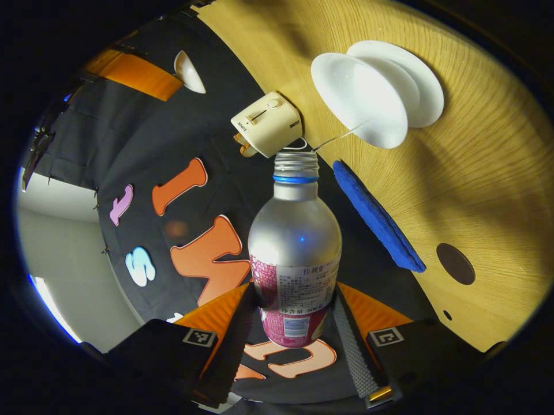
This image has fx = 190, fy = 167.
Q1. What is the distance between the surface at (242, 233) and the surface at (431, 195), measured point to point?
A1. About 47.2 centimeters

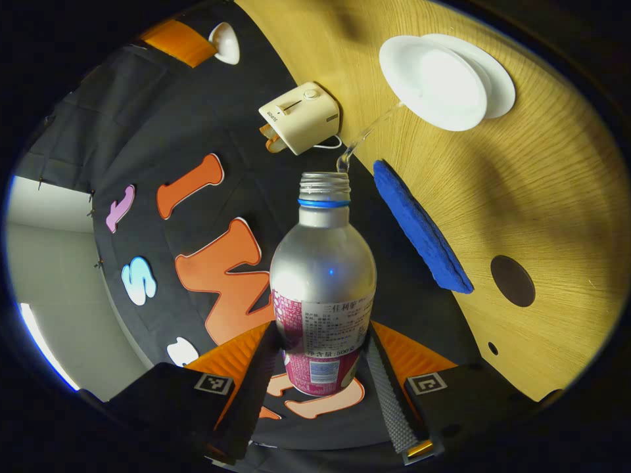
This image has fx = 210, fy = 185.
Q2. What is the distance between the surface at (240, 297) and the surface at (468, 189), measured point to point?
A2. About 51.8 centimeters

